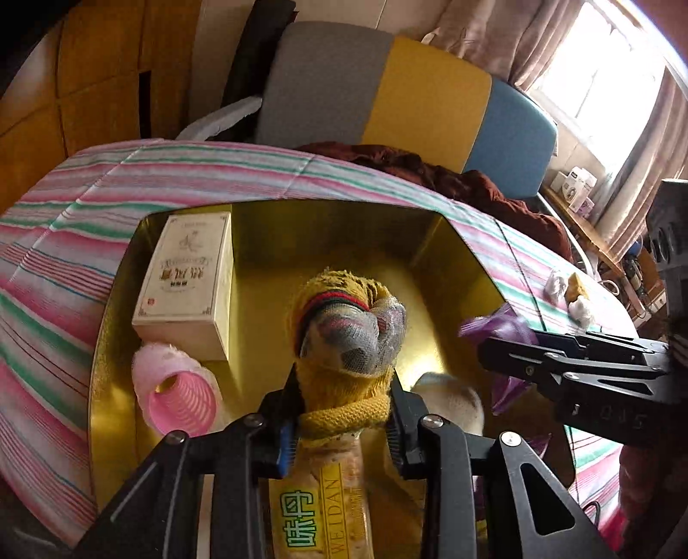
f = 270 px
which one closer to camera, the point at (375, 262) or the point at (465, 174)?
The point at (375, 262).
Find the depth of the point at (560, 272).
31.5 cm.
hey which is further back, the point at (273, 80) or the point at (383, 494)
The point at (273, 80).
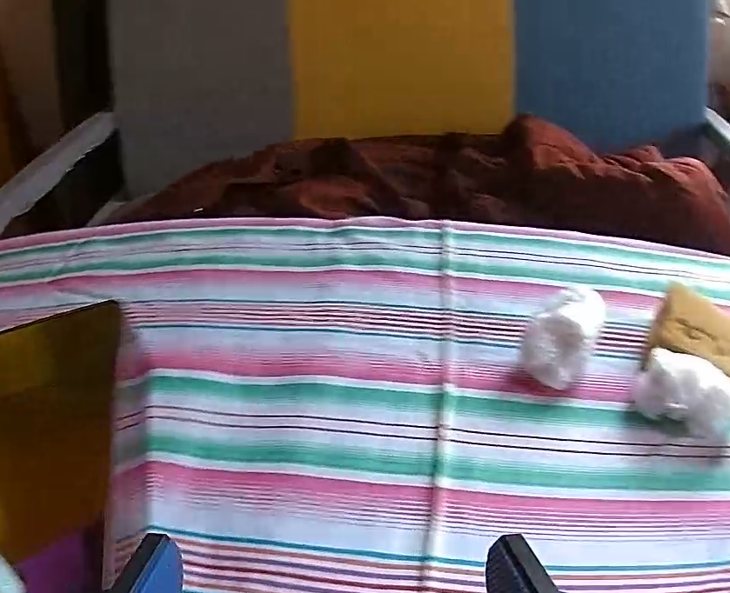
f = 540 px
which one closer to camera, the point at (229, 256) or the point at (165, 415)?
The point at (165, 415).
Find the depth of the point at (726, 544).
21.3 cm.
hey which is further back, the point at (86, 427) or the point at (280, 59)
The point at (280, 59).
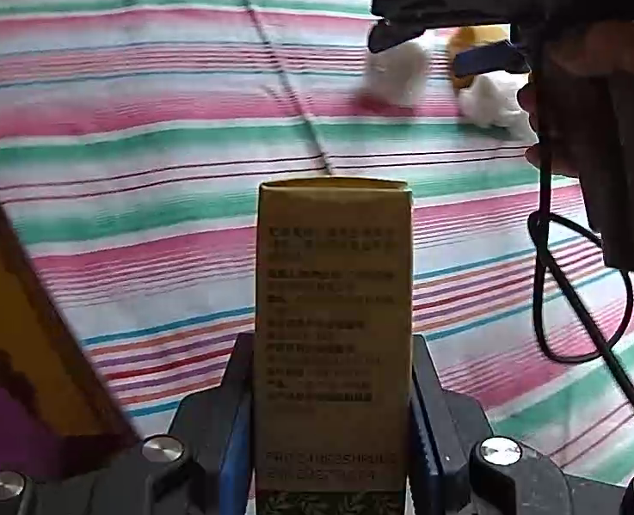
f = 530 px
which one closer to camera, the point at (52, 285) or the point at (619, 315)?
The point at (52, 285).
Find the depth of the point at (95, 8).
29.7 cm.
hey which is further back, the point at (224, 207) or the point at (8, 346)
The point at (224, 207).
